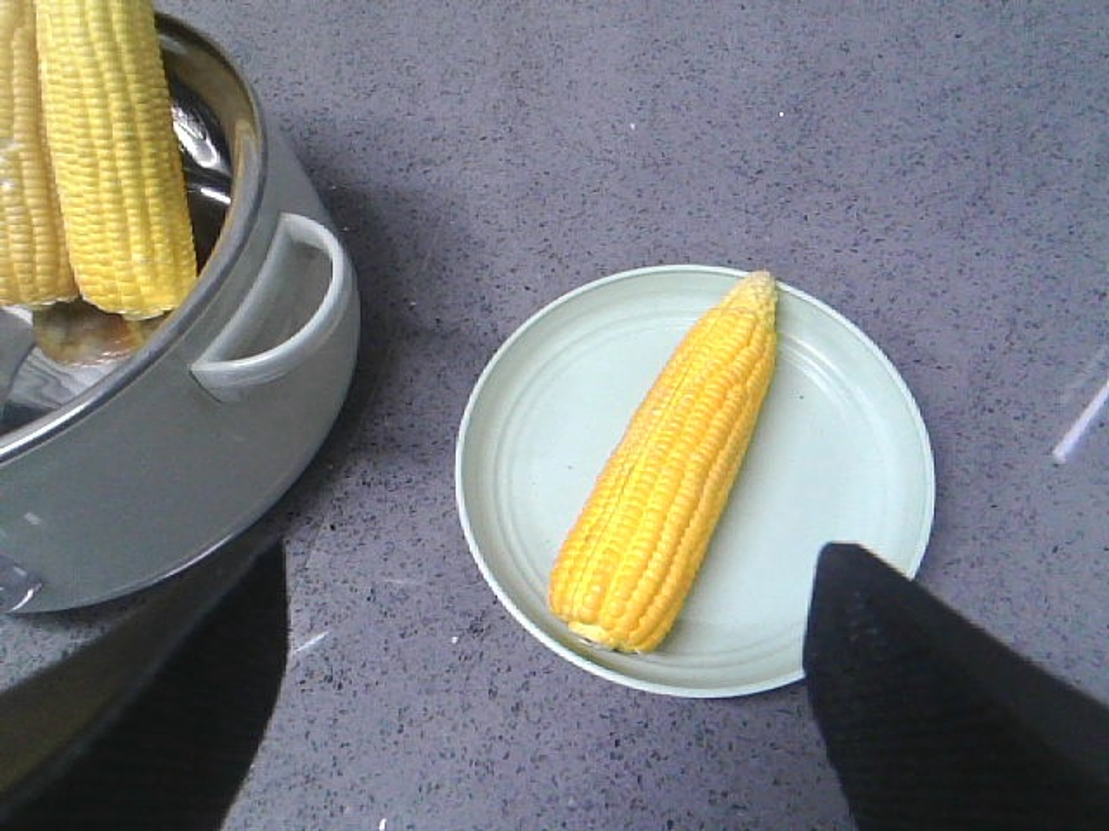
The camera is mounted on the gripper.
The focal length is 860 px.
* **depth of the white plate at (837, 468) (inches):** 14.6
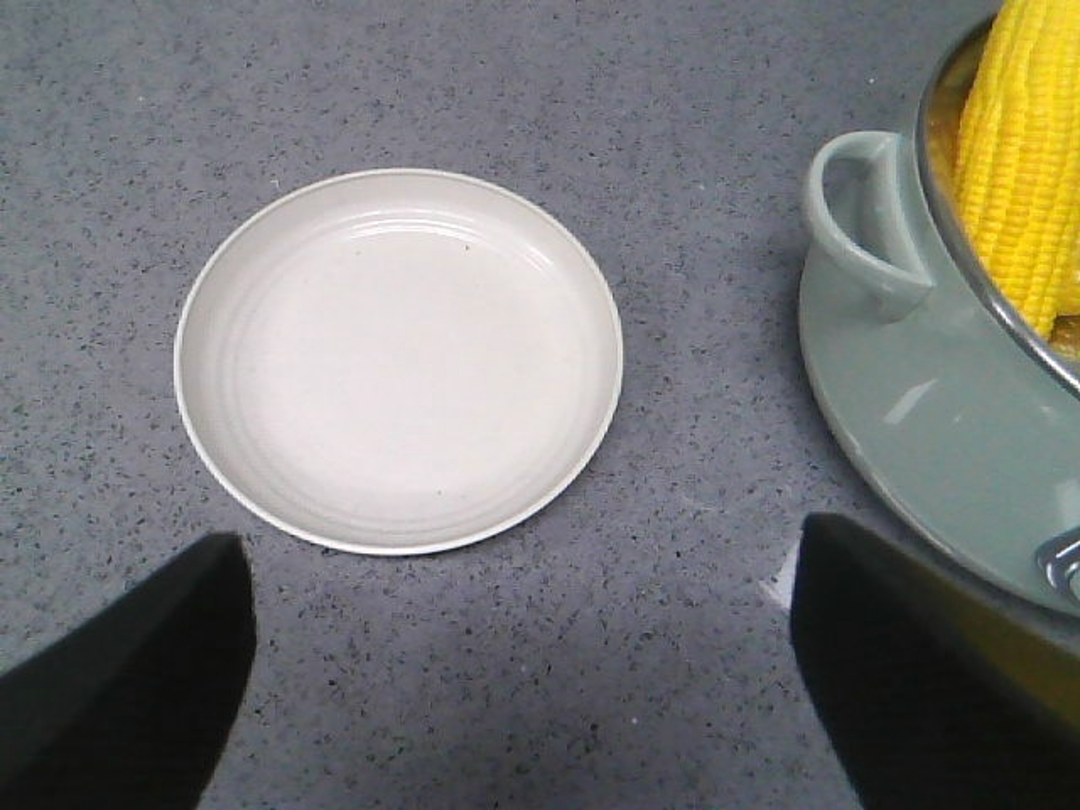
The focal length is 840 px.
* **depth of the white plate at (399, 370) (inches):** 15.2
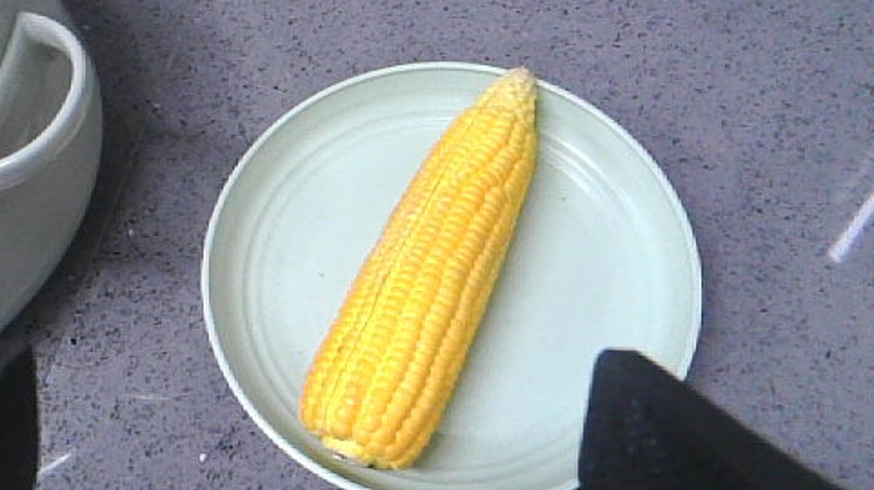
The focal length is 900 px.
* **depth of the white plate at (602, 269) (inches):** 14.7
